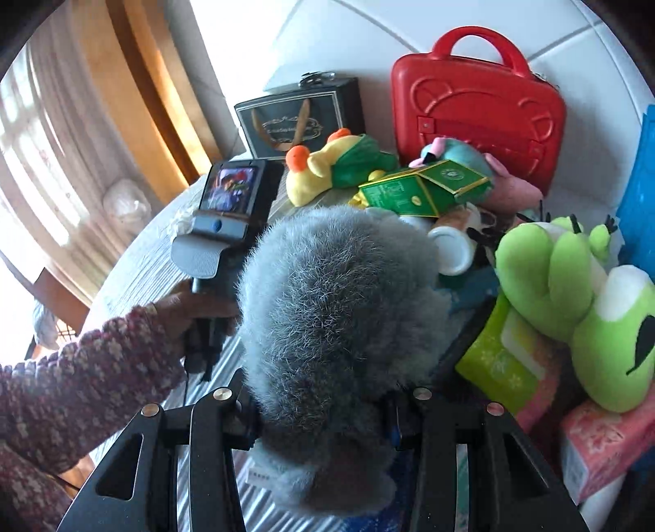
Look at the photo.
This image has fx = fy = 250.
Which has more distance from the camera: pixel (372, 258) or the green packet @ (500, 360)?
The green packet @ (500, 360), it's more distant.
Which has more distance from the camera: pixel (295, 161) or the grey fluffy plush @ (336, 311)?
Pixel (295, 161), it's more distant.
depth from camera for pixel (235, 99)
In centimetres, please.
Roughly 56.3 centimetres.
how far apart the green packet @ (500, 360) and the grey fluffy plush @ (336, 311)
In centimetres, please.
Estimated: 15.8 centimetres.
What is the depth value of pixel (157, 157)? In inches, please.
Pixel (157, 157) sits about 26.4 inches away.
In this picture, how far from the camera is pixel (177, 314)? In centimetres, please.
The depth is 19.0 centimetres.
